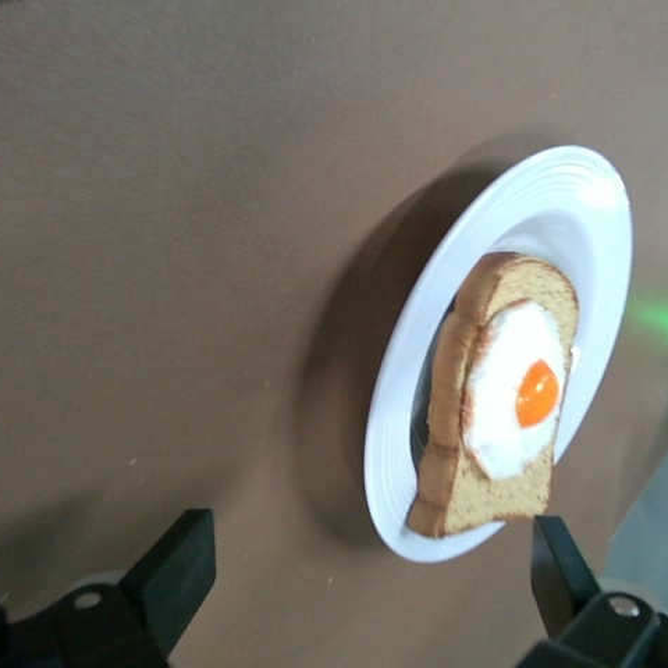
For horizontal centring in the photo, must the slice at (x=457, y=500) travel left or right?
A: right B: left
B
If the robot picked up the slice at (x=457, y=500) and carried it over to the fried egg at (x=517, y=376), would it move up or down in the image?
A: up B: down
A
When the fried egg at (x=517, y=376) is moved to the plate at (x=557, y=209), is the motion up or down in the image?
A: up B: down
A
